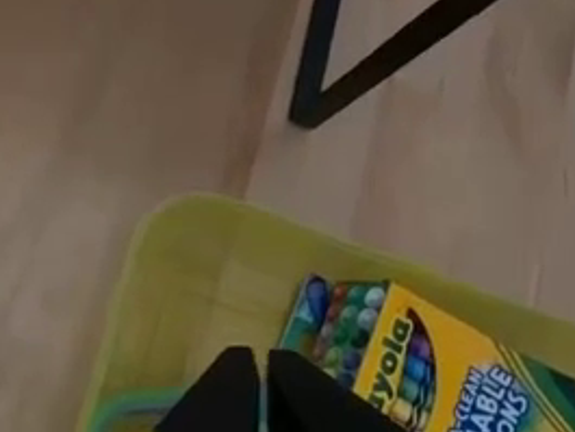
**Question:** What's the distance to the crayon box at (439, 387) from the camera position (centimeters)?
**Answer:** 25.8 centimeters.

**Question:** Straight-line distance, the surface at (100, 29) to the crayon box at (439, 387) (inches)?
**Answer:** 7.1 inches.

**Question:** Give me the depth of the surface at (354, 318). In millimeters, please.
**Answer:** 257 millimeters.

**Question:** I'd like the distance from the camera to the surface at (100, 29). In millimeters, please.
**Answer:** 262 millimeters.

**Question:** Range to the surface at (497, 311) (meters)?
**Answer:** 0.284 meters.

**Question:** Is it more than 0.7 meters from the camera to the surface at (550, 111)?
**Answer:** No.

